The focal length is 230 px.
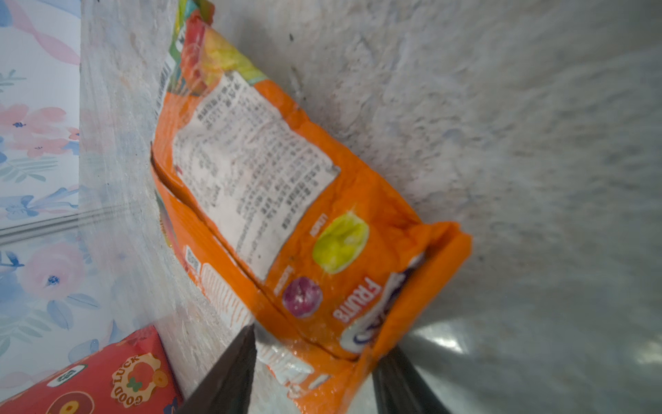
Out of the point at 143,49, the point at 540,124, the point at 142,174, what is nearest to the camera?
the point at 540,124

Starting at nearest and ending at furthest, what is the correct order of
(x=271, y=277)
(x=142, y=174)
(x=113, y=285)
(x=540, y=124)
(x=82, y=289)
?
1. (x=540, y=124)
2. (x=271, y=277)
3. (x=142, y=174)
4. (x=113, y=285)
5. (x=82, y=289)

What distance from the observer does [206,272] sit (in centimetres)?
9.5

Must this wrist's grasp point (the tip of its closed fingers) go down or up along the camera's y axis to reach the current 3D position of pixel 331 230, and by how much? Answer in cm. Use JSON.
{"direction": "up", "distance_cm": 4.4}

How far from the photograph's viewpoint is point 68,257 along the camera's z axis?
682mm

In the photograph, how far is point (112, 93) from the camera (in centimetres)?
23.0

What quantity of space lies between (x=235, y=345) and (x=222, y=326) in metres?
0.132

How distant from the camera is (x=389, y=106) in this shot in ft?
0.239

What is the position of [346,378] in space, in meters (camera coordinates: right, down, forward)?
(0.011, 0.054, 0.078)

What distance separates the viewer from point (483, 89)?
0.191ft

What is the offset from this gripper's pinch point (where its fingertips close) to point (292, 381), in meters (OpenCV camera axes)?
(-0.007, 0.012, -0.005)

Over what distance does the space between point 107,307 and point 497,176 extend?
973mm

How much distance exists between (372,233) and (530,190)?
0.129 feet

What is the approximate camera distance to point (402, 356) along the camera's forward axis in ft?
0.237

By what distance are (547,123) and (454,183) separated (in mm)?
22

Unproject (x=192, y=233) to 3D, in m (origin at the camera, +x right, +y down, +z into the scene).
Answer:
(-0.048, 0.010, 0.093)

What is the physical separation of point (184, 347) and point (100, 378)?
12.1cm

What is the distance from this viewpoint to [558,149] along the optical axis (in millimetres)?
53

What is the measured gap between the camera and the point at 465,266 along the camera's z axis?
6.9cm

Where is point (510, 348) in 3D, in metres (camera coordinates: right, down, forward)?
(0.057, 0.038, 0.067)

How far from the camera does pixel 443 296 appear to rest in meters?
0.075

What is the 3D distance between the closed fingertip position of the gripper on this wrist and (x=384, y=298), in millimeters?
43

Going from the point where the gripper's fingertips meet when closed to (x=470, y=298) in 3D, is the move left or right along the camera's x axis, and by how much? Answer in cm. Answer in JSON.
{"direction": "right", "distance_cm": 4.9}

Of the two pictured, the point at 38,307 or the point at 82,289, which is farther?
the point at 82,289

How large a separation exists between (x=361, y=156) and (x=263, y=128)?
3.5 centimetres

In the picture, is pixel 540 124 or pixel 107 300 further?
pixel 107 300

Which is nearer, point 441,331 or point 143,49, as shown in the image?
point 441,331
